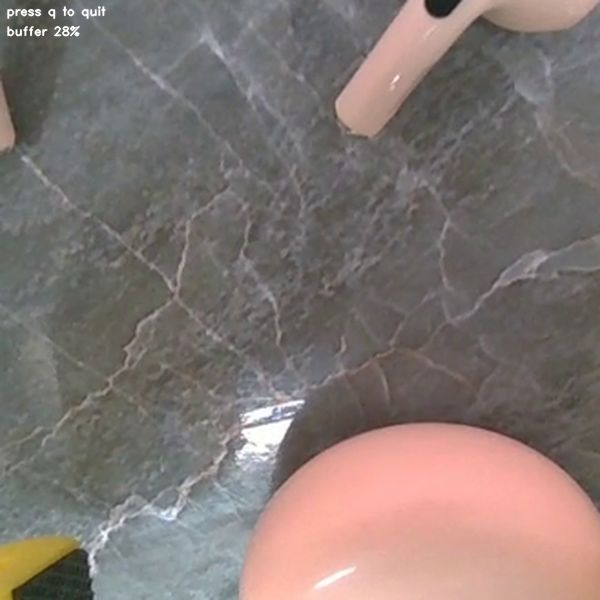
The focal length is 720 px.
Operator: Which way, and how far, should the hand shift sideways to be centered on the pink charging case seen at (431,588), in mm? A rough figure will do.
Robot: Looks like 5 millimeters to the right.
